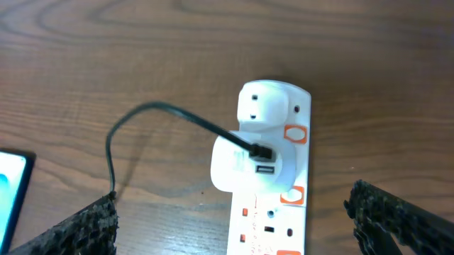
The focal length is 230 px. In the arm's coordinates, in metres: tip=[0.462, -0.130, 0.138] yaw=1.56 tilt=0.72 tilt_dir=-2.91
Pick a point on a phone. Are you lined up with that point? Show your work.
Phone: pixel (16, 159)
Where the gripper would land, going straight down: (252, 198)
Offset right in the image ~ -0.313 m
Offset up in the image ~ 0.045 m
Image right, in the arm's axes = (cos(yaw), sin(yaw)) = (cos(1.56), sin(1.56)) = (0.011, 1.000)
Image up, in the arm's axes = (-sin(yaw), cos(yaw)) = (-1.000, 0.011)
Move = offset right * image right + offset up * image up = -0.313 * (0.011, 1.000) + 0.045 * (-1.000, 0.011) = (-0.048, -0.313) m
New position = tip + move = (0.462, -0.130) + (-0.048, -0.313) = (0.414, -0.443) m
Distance to move = sqrt((-0.048)**2 + (-0.313)**2) = 0.317 m
Lined up (within 0.02 m)? 0.317 >= 0.02, so no
